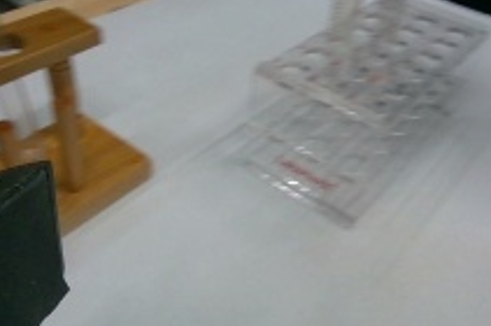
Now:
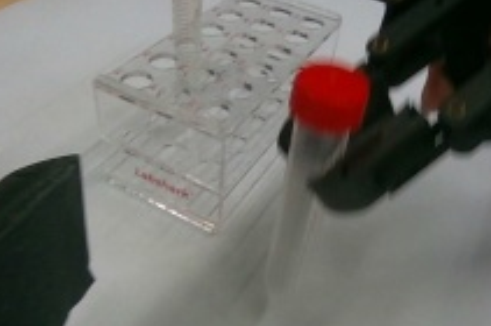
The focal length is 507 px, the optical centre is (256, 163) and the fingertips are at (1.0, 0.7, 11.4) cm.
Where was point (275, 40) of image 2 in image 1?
[422, 47]
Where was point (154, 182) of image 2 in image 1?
[294, 170]
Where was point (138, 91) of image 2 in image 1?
[297, 80]
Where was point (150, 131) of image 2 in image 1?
[292, 121]
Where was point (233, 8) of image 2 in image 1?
[379, 13]
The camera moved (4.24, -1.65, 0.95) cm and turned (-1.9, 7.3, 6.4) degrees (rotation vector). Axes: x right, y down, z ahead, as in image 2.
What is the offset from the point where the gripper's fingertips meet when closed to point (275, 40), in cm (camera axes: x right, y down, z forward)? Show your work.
Same point in image 1: (422, 47)
Lens distortion: small
Corrected for the turn = (422, 47) rotated by (1.9, -7.3, -6.4) degrees = (340, 19)
Disparity in x = 340 − 275 = 65 px
Pixels from centre = 340 − 256 = 84 px
Depth = (focal length × move right − pixels from centre × move ahead) ÷ disparity = (507 × 4.24 − 84 × 0.95) ÷ 65 = (2149.68 − 79.8) ÷ 65 = 2069.88 ÷ 65 = 31.8 cm
Right of the camera = (x − centre x) × depth ÷ focal length = (275 − 256) × 31.8 ÷ 507 = 1.2 cm
Down from the camera = (y − centre y) × depth ÷ focal length = (40 − 163) × 31.8 ÷ 507 = -7.7 cm
Offset = (right, down, depth) − fingertips = (1.2, -7.7, 31.8) − (1.0, 0.7, 11.4) = (0.2, -8.4, 20.4) cm
Between the fingers? no
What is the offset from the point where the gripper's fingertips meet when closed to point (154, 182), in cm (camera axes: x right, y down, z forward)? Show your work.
Same point in image 1: (294, 170)
Lens distortion: small
Corrected for the turn = (294, 170) rotated by (1.9, -7.3, -6.4) degrees = (229, 153)
Disparity in x = 229 − 154 = 75 px
Pixels from centre = 229 − 256 = -27 px
Depth = (focal length × move right − pixels from centre × move ahead) ÷ disparity = (507 × 4.24 − (-27) × 0.95) ÷ 75 = (2149.68 − (-25.65)) ÷ 75 = 2175.33 ÷ 75 = 29.0 cm
Right of the camera = (x − centre x) × depth ÷ focal length = (154 − 256) × 29.0 ÷ 507 = -5.8 cm
Down from the camera = (y − centre y) × depth ÷ focal length = (182 − 163) × 29.0 ÷ 507 = 1.1 cm
Offset = (right, down, depth) − fingertips = (-5.8, 1.1, 29.0) − (1.0, 0.7, 11.4) = (-6.8, 0.4, 17.6) cm
Between the fingers? no
